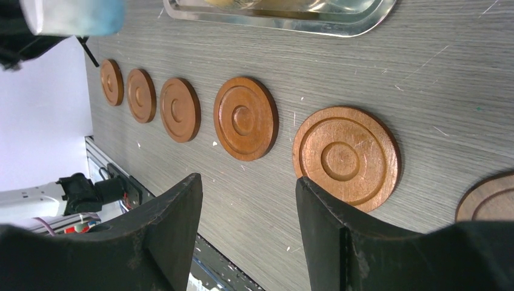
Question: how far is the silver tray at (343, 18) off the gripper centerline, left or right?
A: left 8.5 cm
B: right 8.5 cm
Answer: B

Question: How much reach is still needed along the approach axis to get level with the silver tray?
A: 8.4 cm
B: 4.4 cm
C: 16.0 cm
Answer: C

